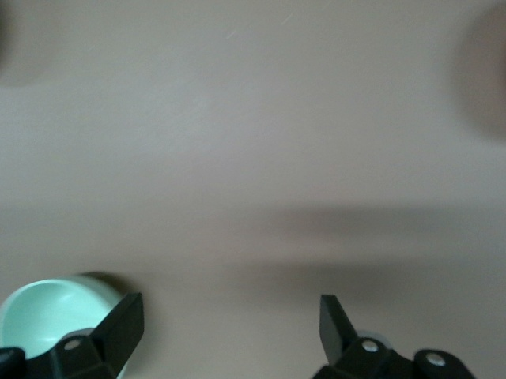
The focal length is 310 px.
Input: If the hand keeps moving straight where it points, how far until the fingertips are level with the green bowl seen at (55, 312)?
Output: 16.3 cm
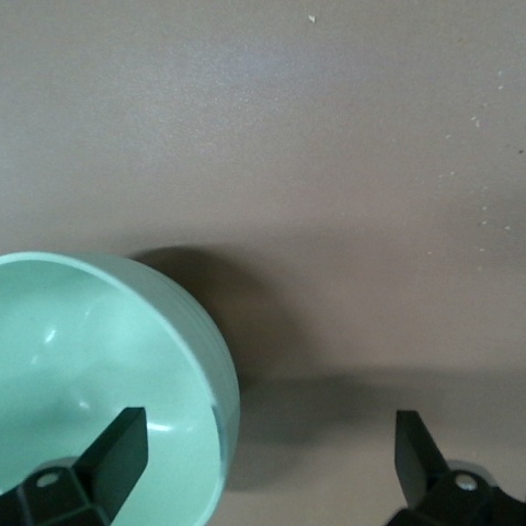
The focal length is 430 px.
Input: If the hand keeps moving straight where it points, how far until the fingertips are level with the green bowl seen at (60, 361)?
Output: 5.8 cm
